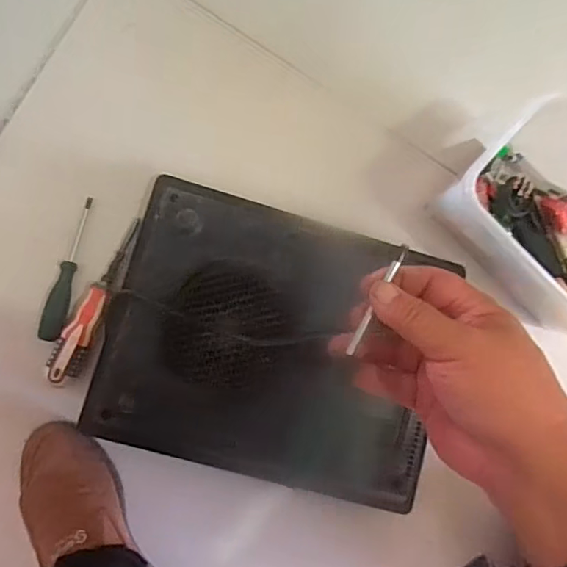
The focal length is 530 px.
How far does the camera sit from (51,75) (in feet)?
1.890

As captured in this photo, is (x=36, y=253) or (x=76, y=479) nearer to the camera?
(x=76, y=479)

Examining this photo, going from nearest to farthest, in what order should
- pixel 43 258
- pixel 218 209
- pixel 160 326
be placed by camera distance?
pixel 160 326
pixel 218 209
pixel 43 258

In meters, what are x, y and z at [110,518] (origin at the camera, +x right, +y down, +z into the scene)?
(-0.173, 0.235, 0.532)

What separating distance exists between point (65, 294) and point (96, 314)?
0.043 metres

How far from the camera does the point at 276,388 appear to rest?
1.761 ft

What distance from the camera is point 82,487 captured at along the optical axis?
52.1 centimetres

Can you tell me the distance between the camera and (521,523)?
0.264 metres

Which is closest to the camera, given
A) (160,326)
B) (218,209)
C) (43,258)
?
(160,326)

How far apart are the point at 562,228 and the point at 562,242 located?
0.72 inches

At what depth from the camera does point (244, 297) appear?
0.528m

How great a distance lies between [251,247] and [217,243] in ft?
0.116

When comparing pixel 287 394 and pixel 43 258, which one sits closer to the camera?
pixel 287 394

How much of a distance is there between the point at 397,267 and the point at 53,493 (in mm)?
419

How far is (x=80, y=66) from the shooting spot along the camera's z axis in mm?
598

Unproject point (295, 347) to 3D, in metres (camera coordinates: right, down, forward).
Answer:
(0.012, 0.064, 0.530)

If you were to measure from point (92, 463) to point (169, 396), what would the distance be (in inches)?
4.91

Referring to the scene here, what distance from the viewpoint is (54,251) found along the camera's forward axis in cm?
61.0

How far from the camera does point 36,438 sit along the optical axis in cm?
55.3

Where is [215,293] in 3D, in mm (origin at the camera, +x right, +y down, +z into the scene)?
(-67, 10, 523)

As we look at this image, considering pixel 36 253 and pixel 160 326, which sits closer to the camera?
pixel 160 326

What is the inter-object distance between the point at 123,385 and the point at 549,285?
15.95 inches

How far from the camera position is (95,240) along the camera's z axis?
0.581 metres
